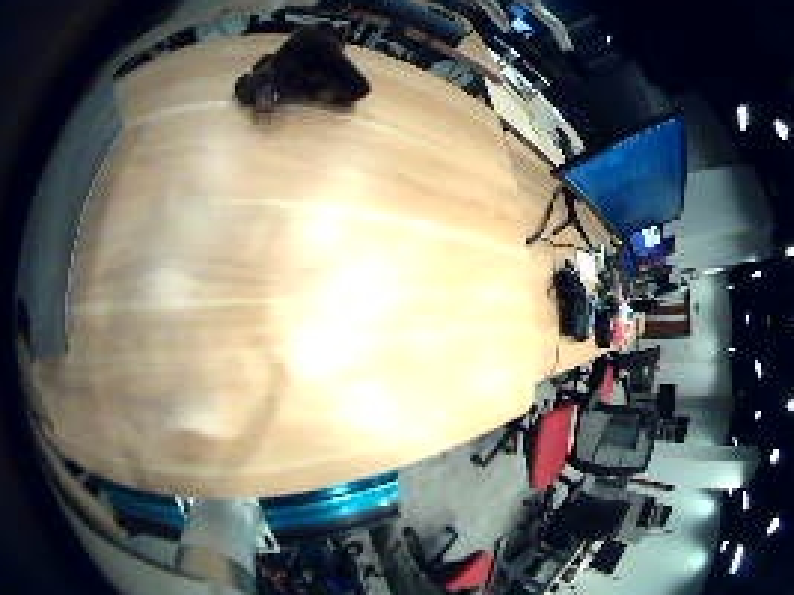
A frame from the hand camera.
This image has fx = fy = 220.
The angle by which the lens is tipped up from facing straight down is 27 deg.
